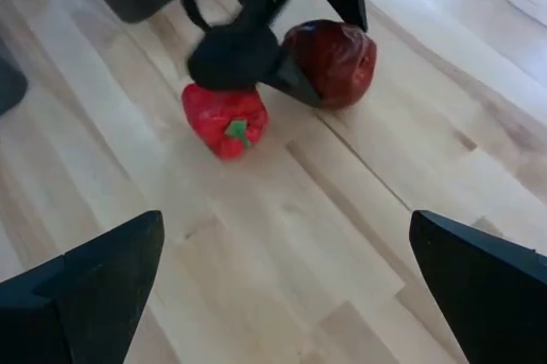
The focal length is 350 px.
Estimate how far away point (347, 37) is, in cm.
27.1
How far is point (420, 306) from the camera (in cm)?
26.9
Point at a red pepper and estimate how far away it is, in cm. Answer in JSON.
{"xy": [227, 118], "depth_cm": 27.8}
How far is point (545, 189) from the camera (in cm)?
28.6
